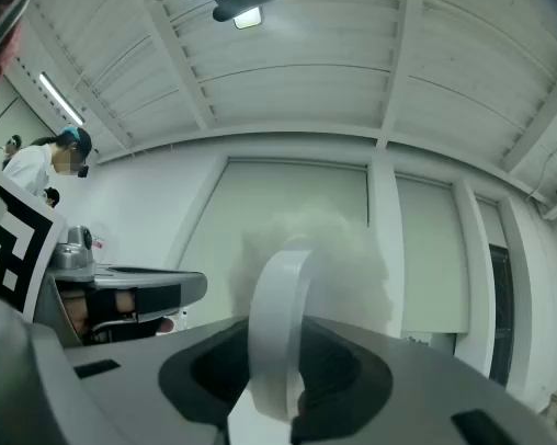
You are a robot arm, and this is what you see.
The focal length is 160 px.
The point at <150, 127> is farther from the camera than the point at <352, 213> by 1.7 ft.
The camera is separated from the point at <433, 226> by 3.7 ft.
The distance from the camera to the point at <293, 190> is 4.9 ft.
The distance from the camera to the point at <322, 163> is 5.2 ft.
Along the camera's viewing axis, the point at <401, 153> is 4.2 ft out.
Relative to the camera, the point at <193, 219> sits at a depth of 4.7 ft.
